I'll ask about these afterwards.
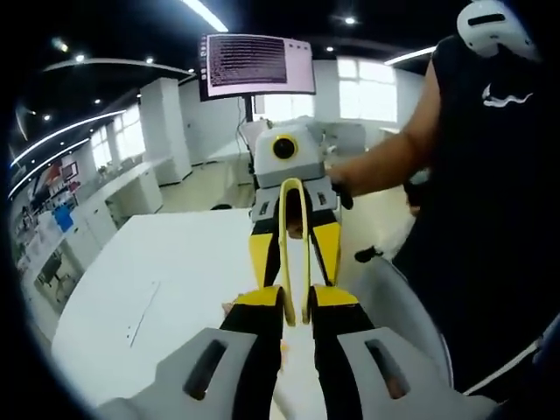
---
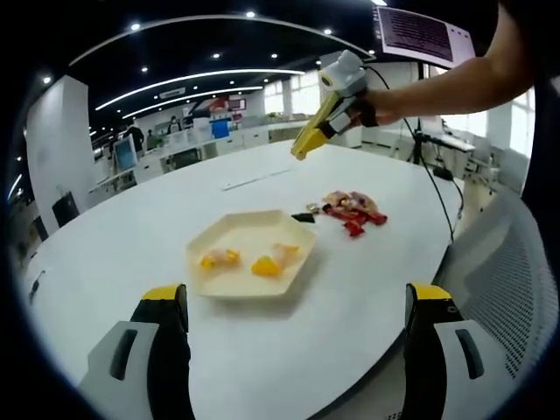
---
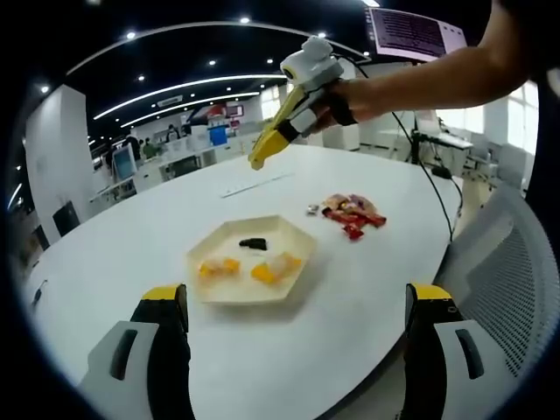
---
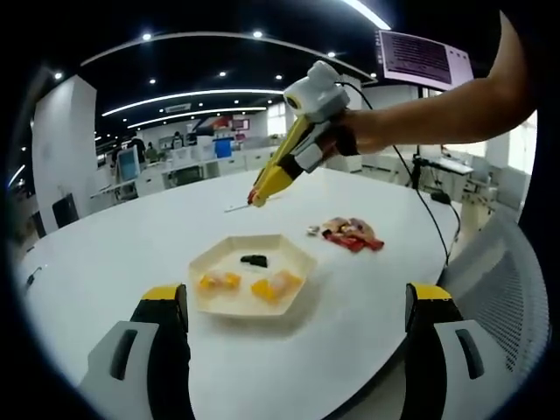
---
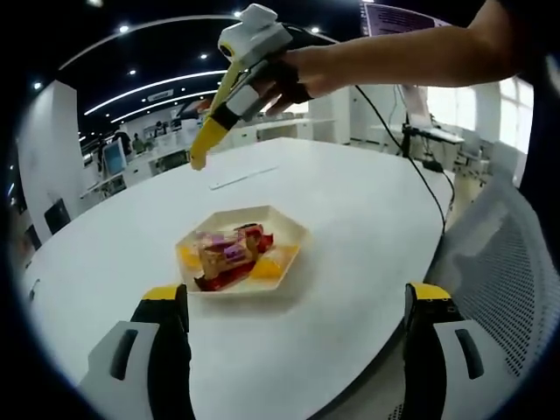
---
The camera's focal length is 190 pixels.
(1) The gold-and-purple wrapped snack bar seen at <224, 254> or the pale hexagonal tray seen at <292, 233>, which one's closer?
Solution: gold-and-purple wrapped snack bar
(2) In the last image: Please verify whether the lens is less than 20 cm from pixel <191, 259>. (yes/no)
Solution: no
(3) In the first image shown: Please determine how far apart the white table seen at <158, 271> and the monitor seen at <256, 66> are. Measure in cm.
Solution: 95.4
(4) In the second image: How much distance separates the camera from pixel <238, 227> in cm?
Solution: 36.2
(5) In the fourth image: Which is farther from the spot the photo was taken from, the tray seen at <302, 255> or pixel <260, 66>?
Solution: pixel <260, 66>
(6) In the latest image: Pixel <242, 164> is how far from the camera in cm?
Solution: 79.2
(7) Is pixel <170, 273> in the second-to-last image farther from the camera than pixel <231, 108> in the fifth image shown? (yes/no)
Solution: yes
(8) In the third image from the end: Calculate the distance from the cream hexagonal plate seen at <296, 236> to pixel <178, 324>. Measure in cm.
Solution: 27.0
